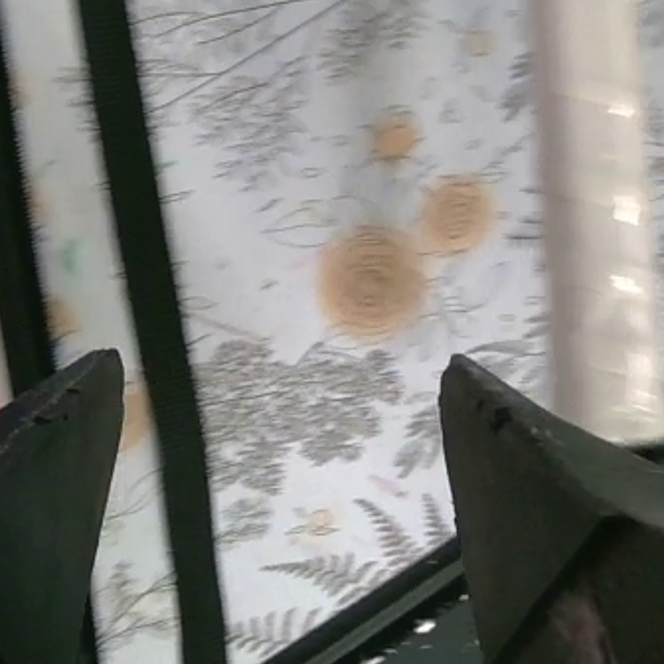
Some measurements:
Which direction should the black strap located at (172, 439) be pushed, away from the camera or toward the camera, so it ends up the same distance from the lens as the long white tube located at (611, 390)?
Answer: toward the camera
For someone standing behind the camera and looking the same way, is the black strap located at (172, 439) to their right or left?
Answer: left
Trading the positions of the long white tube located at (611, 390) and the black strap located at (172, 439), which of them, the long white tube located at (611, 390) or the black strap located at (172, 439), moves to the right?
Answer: the black strap
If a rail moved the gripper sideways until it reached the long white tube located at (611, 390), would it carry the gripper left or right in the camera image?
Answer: right
